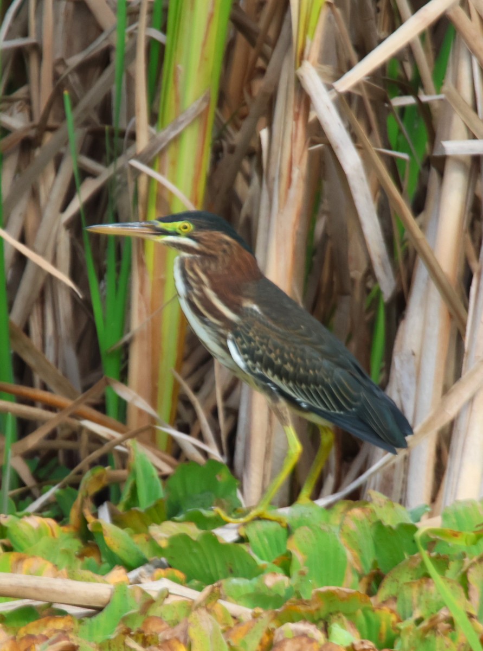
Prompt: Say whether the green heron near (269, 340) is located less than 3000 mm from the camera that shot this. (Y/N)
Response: Y

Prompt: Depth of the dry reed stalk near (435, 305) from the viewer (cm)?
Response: 115.6 cm

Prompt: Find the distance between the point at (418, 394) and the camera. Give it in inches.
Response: 45.7 in

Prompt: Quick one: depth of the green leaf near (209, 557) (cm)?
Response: 101.4 cm

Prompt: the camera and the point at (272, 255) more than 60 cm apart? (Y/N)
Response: Y

